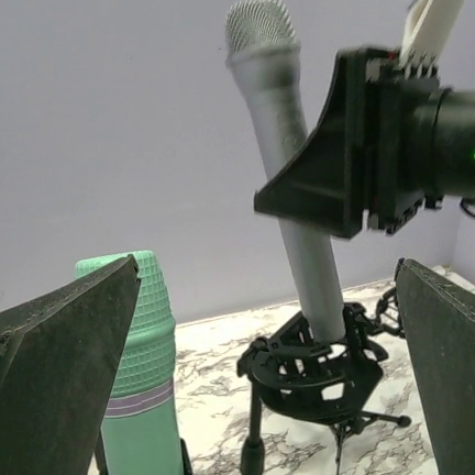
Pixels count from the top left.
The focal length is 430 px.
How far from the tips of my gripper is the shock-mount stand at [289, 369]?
19.2 cm.
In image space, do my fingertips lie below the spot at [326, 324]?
No.
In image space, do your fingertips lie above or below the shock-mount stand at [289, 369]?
Above.
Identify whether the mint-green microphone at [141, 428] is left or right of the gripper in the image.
Left.
